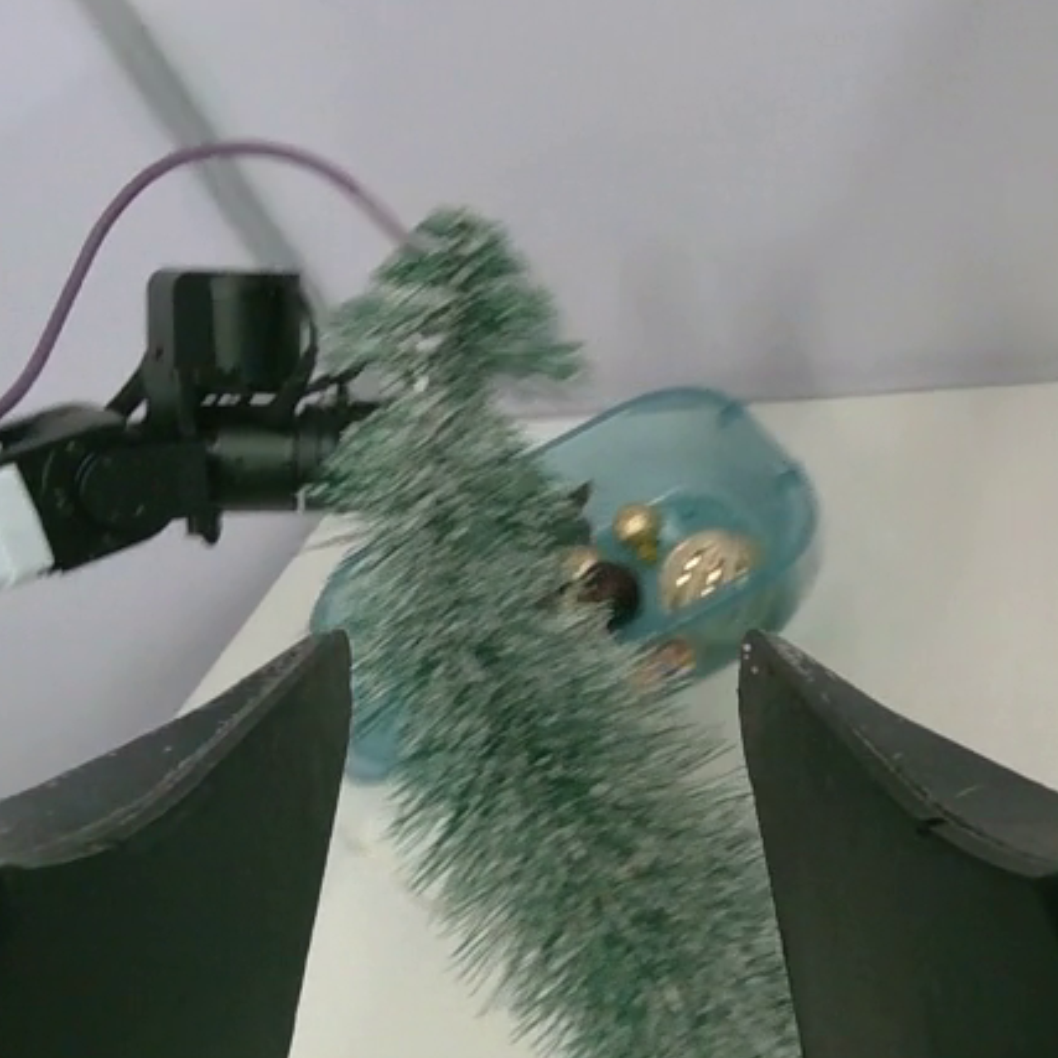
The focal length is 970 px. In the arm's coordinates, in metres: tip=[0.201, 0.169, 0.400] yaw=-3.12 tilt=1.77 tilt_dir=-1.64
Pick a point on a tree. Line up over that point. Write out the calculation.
Tree: at (595, 880)
Spot straight below the gripper: below the picture
Gap right in the picture ≈ -0.065 m
Gap up in the picture ≈ 0.078 m
Picture right, in the arm's axes = (cos(yaw), sin(yaw)) = (cos(-3.12), sin(-3.12)) = (-1.000, -0.022)
Picture up, in the arm's axes = (-sin(yaw), cos(yaw)) = (0.022, -1.000)
Move = gap right · picture right + gap up · picture up = -0.065 · (-1.000, -0.022) + 0.078 · (0.022, -1.000) = (0.067, -0.077) m
Target = tip + move = (0.201, 0.169) + (0.067, -0.077) = (0.268, 0.092) m
Length of the move = √(0.067² + (-0.077)²) = 0.102 m
Lined up to begin with (within 0.02 m)? 0.102 ≥ 0.02, so no
